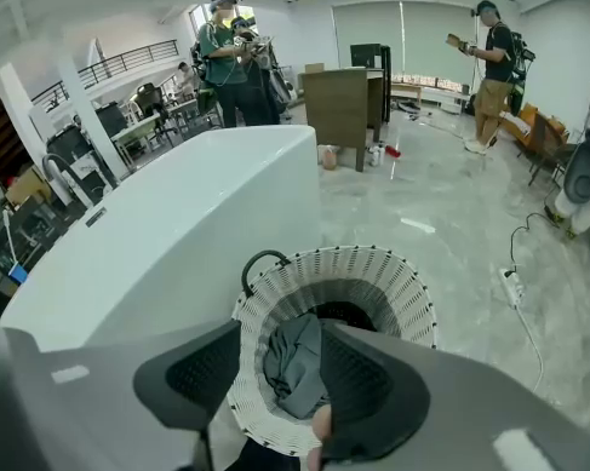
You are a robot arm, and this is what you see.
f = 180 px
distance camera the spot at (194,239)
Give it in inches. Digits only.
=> 11.9
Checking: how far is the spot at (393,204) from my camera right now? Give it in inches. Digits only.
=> 44.7
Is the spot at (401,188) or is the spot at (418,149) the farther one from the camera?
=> spot at (418,149)
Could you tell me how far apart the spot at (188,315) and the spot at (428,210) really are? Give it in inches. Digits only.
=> 53.5
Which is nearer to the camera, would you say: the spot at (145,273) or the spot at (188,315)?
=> spot at (145,273)
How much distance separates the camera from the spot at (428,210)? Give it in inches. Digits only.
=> 41.9
